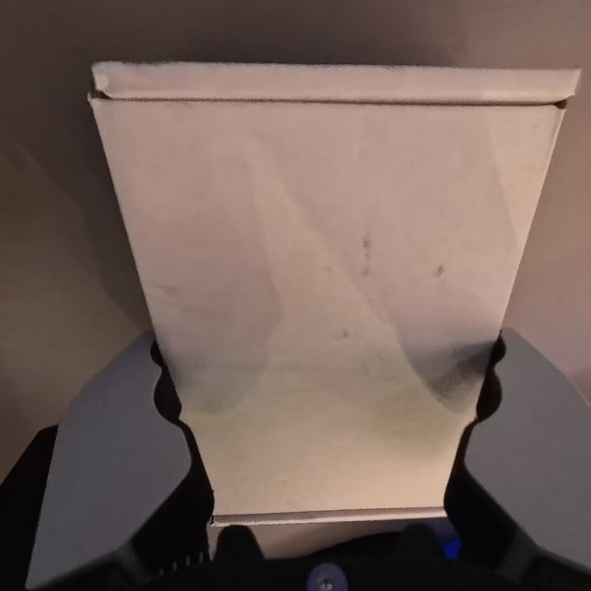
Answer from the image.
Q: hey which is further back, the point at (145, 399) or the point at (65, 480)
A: The point at (145, 399)
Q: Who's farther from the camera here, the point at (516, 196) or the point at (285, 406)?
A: The point at (285, 406)
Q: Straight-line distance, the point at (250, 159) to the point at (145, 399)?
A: ~64 mm
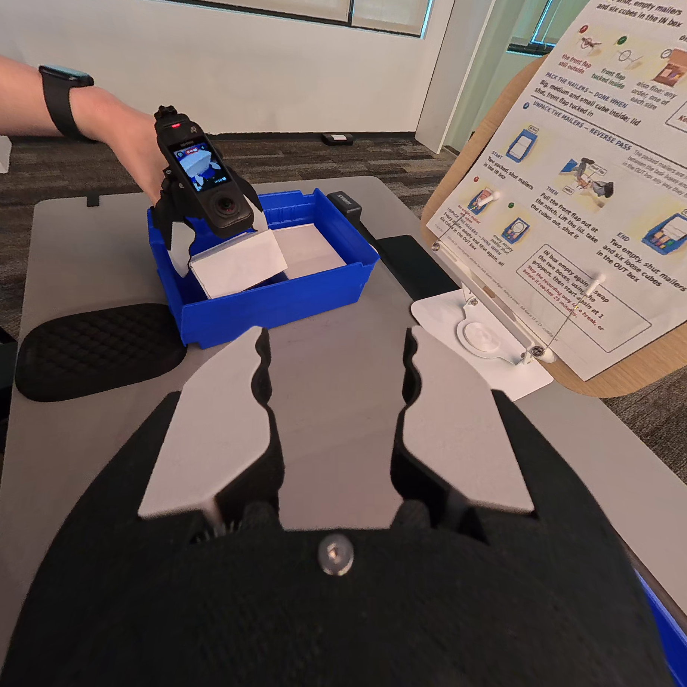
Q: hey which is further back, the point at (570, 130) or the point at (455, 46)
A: The point at (455, 46)
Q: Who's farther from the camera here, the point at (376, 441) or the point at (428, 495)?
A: The point at (376, 441)
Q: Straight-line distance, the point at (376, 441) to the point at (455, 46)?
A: ~3613 mm
